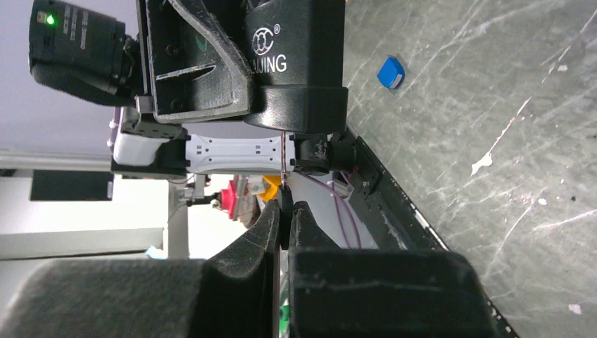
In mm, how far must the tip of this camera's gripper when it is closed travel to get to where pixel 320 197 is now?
643

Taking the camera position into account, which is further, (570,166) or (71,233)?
(71,233)

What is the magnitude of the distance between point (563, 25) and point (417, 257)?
41.8cm

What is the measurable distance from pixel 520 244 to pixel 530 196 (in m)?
0.057

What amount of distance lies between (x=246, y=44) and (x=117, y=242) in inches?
141.95

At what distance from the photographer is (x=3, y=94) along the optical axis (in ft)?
2.087

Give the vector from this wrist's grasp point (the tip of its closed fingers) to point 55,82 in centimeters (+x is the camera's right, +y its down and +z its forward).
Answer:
(-17.5, -8.1, 7.1)

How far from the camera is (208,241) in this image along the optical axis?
116.20 inches

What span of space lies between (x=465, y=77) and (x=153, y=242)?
347.1cm

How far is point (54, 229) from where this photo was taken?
284.8cm

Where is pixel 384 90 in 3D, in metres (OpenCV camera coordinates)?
(0.152, -0.147, 0.580)

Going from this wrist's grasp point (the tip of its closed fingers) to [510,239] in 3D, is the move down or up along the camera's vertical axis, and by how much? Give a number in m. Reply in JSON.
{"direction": "down", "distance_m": 0.067}

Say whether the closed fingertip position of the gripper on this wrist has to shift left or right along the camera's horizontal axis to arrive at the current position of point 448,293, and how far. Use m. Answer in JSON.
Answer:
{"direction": "right", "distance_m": 0.020}

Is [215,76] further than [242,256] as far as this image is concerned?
Yes

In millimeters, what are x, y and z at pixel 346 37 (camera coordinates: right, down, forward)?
(99, -305, 715)

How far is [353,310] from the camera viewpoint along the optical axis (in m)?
0.030

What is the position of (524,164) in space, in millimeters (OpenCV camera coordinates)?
(253, -4, 347)

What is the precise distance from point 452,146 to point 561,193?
0.147m

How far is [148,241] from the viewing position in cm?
319.6

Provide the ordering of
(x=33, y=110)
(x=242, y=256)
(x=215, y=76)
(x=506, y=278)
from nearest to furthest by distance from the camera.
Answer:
(x=242, y=256) < (x=215, y=76) < (x=506, y=278) < (x=33, y=110)

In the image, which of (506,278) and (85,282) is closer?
(85,282)

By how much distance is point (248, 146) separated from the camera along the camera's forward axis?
0.558m

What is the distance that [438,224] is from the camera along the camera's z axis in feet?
1.490

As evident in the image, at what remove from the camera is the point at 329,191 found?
752mm

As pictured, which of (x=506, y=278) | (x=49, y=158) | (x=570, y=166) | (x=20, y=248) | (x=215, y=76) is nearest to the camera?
(x=215, y=76)

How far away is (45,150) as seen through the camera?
2.411ft

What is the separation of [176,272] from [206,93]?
0.135 m
